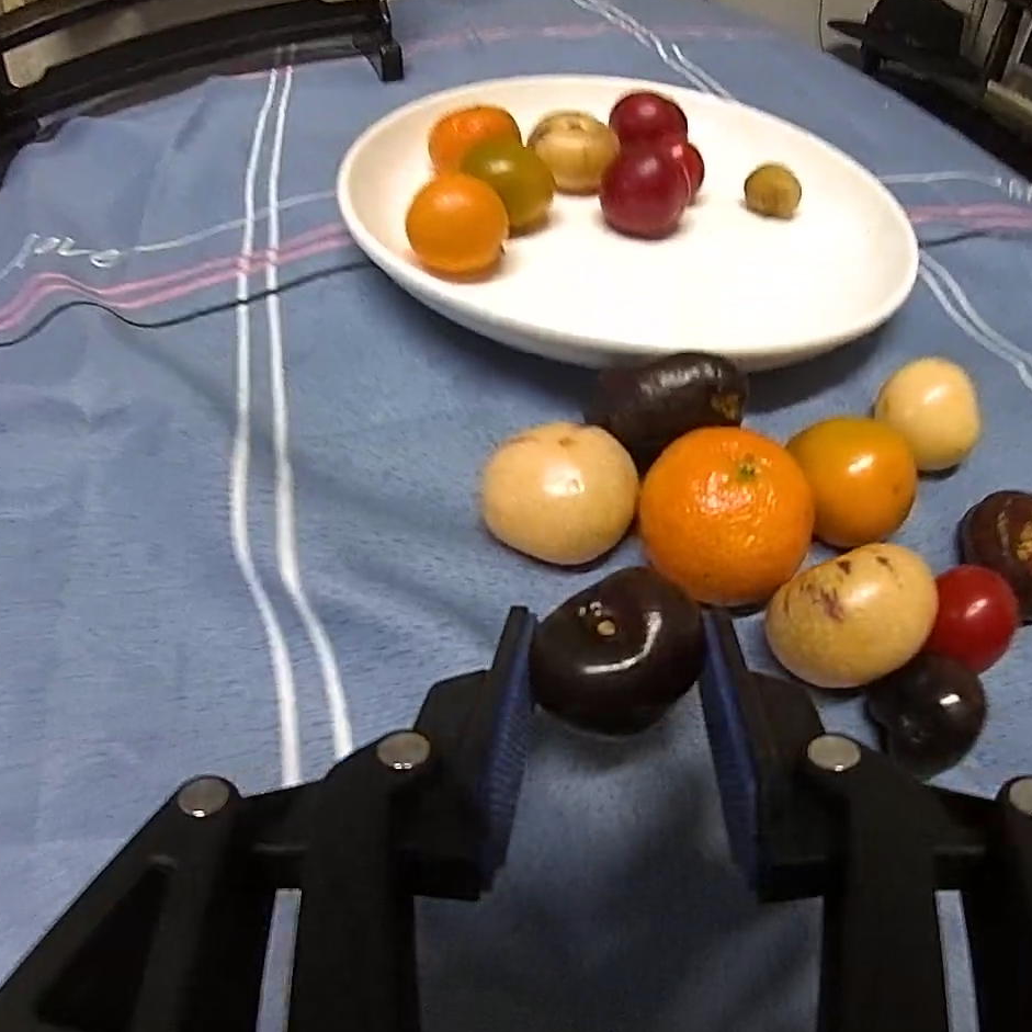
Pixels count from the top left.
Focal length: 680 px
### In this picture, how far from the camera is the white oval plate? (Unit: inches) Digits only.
10.3

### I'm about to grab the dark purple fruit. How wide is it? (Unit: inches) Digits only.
1.2

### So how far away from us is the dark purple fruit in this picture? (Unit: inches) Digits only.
4.1

